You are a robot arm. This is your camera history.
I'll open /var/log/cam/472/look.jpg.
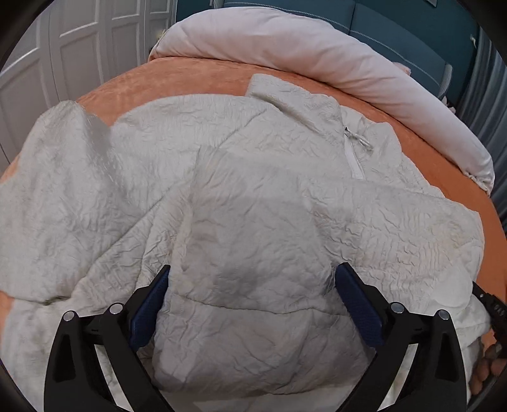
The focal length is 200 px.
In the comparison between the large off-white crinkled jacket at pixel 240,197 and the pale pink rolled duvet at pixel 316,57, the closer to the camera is the large off-white crinkled jacket.
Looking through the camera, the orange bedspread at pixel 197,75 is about 357 mm away.
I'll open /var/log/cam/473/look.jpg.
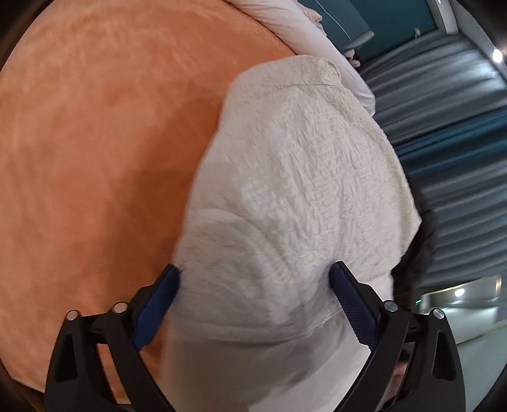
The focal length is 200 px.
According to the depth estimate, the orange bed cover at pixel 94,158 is 126 mm from the camera.
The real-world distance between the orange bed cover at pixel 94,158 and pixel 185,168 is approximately 96 mm.
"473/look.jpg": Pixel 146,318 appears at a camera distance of 68 mm.
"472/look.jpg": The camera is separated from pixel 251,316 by 85 mm.
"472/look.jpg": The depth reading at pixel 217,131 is 162 mm.
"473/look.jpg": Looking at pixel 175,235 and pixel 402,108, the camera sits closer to pixel 175,235.
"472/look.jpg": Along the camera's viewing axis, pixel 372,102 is 454 mm out.
